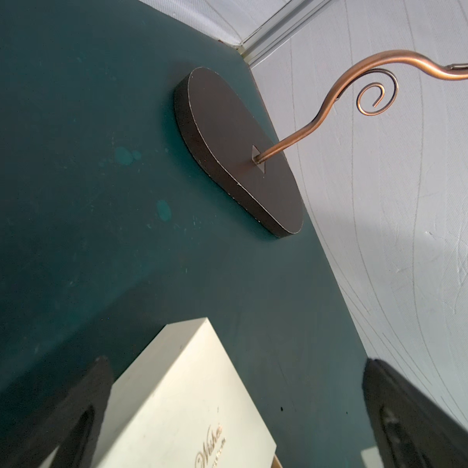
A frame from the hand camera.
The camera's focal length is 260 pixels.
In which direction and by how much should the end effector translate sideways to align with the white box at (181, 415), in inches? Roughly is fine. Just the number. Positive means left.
+1
